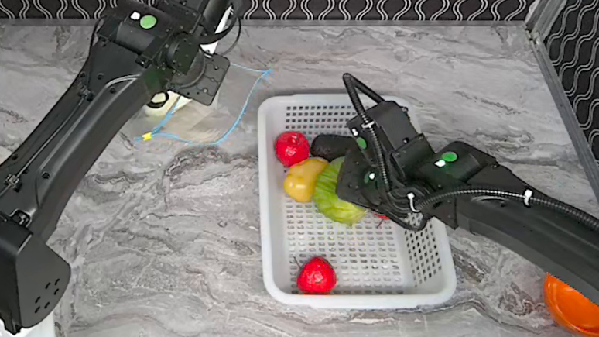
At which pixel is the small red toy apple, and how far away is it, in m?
(292, 148), 0.971 m
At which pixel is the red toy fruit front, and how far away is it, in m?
(316, 276), 0.833 m
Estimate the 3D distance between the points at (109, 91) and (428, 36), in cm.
87.4
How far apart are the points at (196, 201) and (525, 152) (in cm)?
59.1
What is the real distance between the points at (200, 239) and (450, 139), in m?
0.49
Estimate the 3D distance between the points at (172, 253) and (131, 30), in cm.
48.6
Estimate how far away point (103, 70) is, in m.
0.53
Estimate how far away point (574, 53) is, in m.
1.15
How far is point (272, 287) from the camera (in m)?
0.78
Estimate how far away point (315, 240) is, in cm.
92.3
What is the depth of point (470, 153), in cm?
61.2
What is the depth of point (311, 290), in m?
0.83
